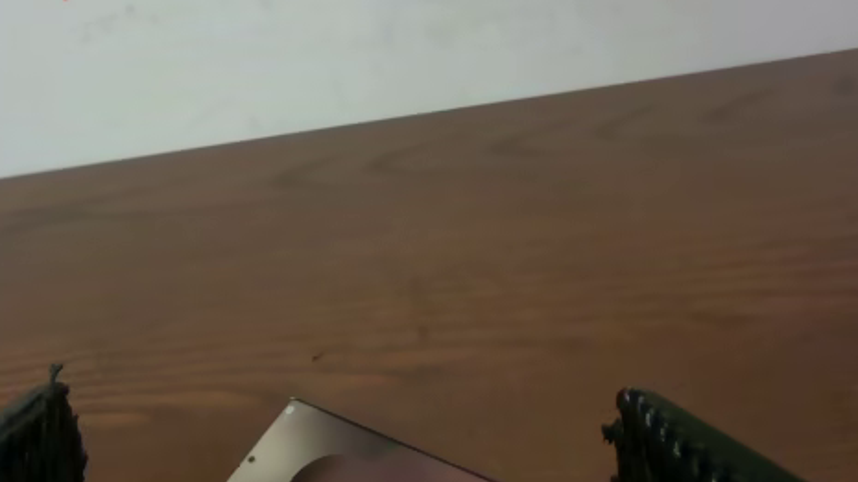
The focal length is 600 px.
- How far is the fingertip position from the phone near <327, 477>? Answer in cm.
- Around 18.9 centimetres, I'd say.
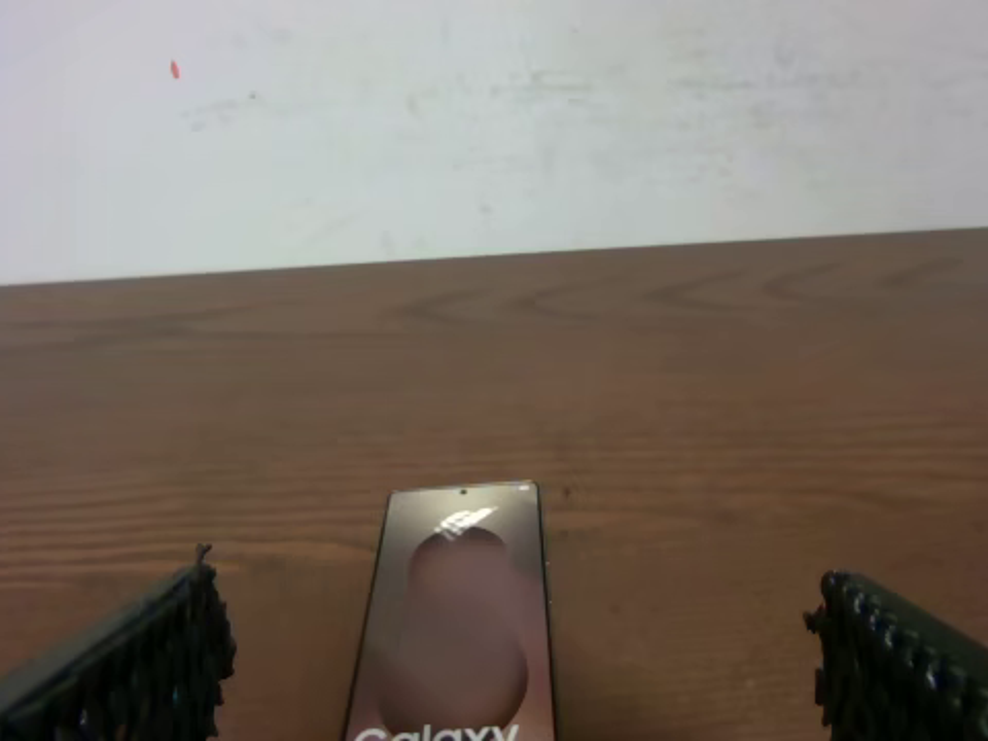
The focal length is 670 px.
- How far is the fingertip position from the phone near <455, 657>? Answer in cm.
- Around 19.1 centimetres, I'd say.
